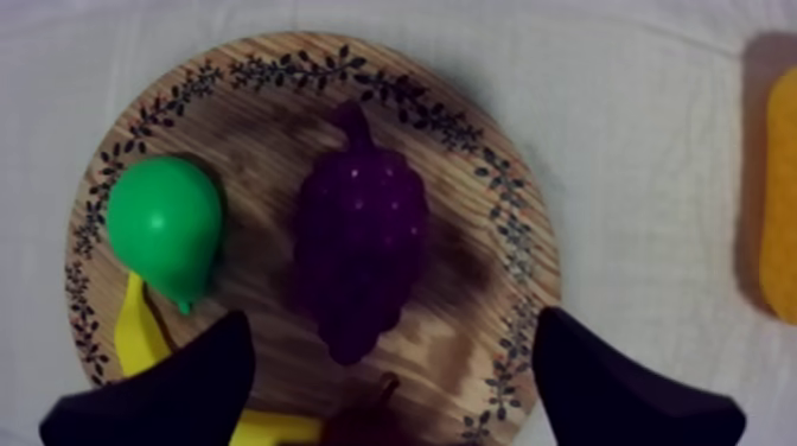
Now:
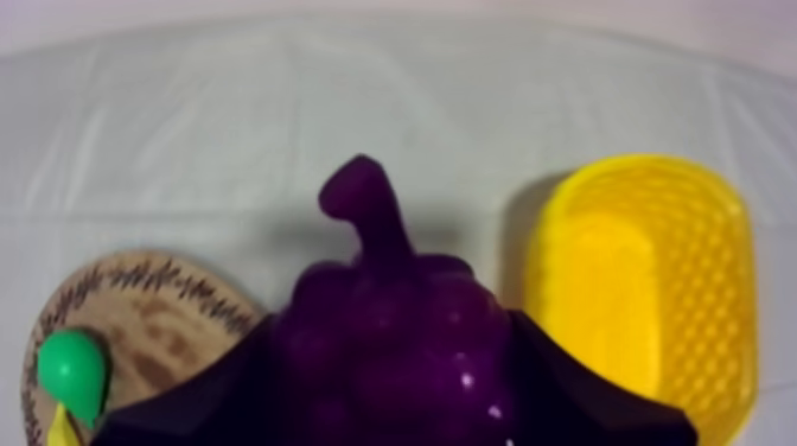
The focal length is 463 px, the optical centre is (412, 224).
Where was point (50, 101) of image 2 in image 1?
out of view
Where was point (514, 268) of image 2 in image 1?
[751, 117]
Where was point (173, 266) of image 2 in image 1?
[351, 55]
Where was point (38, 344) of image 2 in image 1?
[96, 190]
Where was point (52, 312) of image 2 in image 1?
[124, 137]
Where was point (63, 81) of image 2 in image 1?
out of view
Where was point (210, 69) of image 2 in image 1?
out of view
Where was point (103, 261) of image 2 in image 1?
[223, 51]
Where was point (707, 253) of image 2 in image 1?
out of view
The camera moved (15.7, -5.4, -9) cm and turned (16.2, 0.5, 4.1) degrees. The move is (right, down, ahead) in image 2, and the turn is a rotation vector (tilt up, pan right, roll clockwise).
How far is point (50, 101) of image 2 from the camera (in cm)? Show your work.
Same point in image 1: out of view, so can't triangulate
Estimated depth ≈ 37.8 cm
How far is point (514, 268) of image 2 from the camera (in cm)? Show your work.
Same point in image 1: (751, 117)
Lens distortion: too large to triangulate
Estimated depth ≈ 36.7 cm
